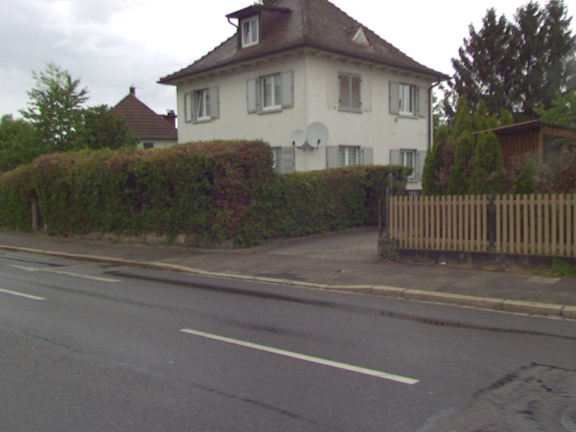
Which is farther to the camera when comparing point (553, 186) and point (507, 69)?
point (507, 69)

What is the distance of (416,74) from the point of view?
2368 cm

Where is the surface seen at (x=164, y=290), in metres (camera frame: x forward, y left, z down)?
(15.68, 3.33, 1.94)

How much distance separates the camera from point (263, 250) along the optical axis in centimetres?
1396

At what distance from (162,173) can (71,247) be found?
4633 mm

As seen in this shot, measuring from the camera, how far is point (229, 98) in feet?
76.4

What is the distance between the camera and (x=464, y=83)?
4573 cm

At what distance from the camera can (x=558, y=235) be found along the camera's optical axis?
977cm

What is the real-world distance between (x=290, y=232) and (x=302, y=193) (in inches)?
43.0

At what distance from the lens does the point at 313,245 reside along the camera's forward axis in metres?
14.3

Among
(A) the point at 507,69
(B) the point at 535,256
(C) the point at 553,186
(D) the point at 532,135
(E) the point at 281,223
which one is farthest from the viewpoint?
(A) the point at 507,69

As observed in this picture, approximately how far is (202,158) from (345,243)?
13.5 feet

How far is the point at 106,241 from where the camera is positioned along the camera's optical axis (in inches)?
727

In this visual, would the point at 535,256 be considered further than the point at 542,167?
No

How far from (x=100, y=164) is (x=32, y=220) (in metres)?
8.18

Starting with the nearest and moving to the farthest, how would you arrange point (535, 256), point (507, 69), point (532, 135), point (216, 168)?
point (535, 256), point (532, 135), point (216, 168), point (507, 69)

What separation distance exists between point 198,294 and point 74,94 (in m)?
22.1

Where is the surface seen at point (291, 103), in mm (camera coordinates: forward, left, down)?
(20549, -131, -3910)

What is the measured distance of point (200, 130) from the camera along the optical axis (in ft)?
81.5

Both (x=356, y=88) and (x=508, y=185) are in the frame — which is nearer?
(x=508, y=185)

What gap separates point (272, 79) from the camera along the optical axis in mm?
21524

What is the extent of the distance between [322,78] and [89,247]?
9687mm

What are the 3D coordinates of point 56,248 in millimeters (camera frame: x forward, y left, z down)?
(17679, 7021, 946)
